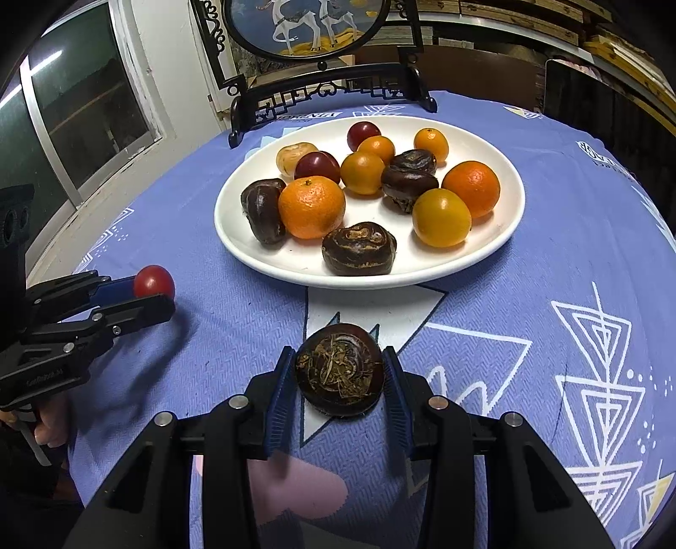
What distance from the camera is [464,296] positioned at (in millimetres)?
143

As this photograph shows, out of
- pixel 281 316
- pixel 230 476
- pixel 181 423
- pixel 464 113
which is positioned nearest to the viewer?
pixel 230 476

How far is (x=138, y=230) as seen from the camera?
26.8cm

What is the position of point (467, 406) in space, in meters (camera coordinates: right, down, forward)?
(0.061, 0.057, 0.105)

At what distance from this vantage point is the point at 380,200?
19.9 centimetres

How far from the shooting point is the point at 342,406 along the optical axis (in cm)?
9.9

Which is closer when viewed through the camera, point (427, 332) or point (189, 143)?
point (427, 332)

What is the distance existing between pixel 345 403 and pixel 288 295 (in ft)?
0.276

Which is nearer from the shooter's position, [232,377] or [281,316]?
[232,377]

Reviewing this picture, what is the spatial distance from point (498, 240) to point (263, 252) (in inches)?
5.88

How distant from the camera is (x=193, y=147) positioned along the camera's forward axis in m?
1.079

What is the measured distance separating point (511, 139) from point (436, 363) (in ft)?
1.193

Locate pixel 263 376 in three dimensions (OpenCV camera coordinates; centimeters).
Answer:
(-3.0, 3.5, 9.4)

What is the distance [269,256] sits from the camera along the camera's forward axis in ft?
0.569

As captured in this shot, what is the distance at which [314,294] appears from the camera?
159 mm

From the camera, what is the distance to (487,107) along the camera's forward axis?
1.281 feet

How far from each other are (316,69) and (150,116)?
865 mm
